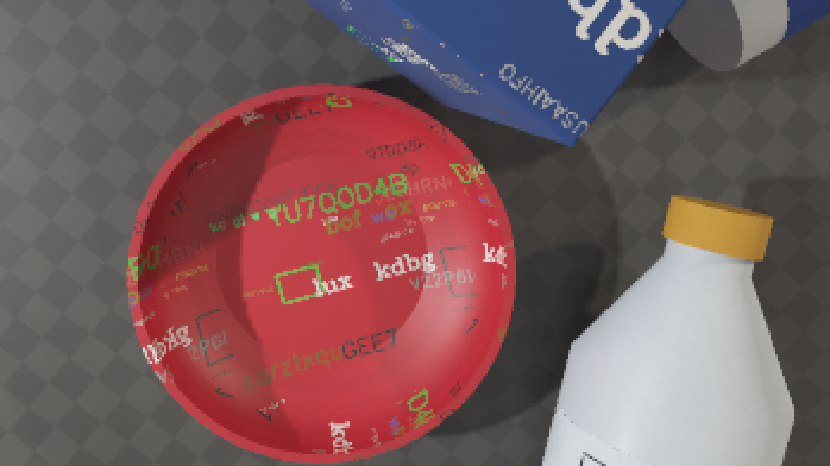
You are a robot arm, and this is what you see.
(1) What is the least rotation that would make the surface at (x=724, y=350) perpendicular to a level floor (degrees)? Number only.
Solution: 60
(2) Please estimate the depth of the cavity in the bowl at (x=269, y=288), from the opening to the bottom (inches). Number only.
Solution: 1.0
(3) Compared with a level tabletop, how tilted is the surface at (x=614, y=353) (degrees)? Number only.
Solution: 71
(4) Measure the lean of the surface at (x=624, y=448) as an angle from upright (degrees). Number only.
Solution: 46
